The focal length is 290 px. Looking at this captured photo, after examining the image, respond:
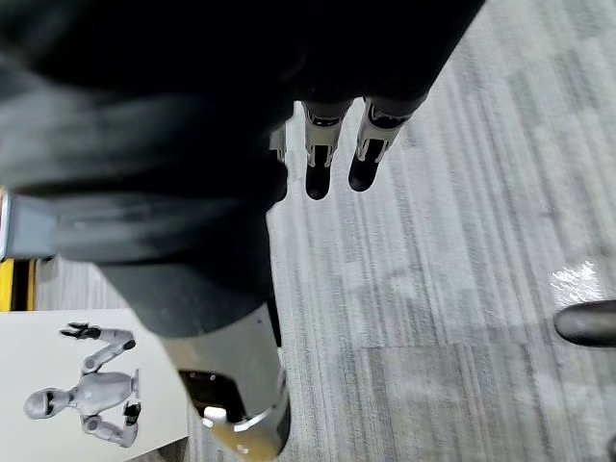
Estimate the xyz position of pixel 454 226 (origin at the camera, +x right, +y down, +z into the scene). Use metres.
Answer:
(0.296, -0.028, 0.551)

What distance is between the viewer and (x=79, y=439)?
2.416ft

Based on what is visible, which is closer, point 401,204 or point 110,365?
point 401,204

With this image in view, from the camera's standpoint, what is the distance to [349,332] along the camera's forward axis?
0.656 meters

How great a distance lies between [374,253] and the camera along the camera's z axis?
0.635m

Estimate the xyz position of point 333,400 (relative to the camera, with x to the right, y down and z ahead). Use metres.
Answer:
(0.081, 0.363, 0.665)

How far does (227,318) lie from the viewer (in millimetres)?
65

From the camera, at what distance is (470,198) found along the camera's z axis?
542 millimetres

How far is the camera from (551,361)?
46.0 cm

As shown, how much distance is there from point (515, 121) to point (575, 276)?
0.280 m

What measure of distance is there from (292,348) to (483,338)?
0.428 metres

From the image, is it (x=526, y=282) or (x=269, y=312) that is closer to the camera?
(x=269, y=312)

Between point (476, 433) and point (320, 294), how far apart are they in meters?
0.389

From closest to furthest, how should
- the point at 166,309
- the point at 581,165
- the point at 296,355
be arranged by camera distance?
the point at 166,309 → the point at 581,165 → the point at 296,355

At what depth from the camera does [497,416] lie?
491 millimetres

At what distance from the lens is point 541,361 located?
0.467 m

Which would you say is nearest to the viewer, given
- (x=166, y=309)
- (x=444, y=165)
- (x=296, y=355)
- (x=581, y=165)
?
(x=166, y=309)

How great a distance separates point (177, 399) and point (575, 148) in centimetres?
118.1

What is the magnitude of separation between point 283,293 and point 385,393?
0.334 m

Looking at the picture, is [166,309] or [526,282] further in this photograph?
[526,282]

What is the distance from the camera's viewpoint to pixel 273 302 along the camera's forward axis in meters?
0.079

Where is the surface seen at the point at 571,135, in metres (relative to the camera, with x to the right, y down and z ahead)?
(0.447, -0.174, 0.470)

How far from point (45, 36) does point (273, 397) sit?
0.090 m
